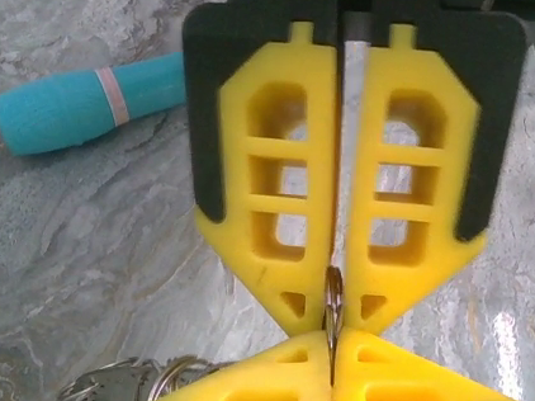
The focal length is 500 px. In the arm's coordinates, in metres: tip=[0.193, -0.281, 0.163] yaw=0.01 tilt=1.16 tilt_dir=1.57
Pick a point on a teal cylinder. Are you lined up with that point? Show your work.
Teal cylinder: at (88, 104)
Where the gripper would land, going straight down: below the picture
Offset right in the picture ≈ -0.141 m
Offset up in the picture ≈ 0.190 m
Picture right, in the arm's axes = (cos(yaw), sin(yaw)) = (cos(0.01), sin(0.01)) = (1.000, 0.010)
Picture up, in the arm's axes = (-sin(yaw), cos(yaw)) = (-0.010, 1.000)
Move = offset right × picture right + offset up × picture up = -0.141 × (1.000, 0.010) + 0.190 × (-0.010, 1.000) = (-0.143, 0.189) m
New position = tip + move = (0.193, -0.281) + (-0.143, 0.189) = (0.050, -0.092) m
Length of the move = √((-0.143)² + 0.189²) = 0.237 m
Lined up (within 0.02 m)? 0.237 ≥ 0.02, so no
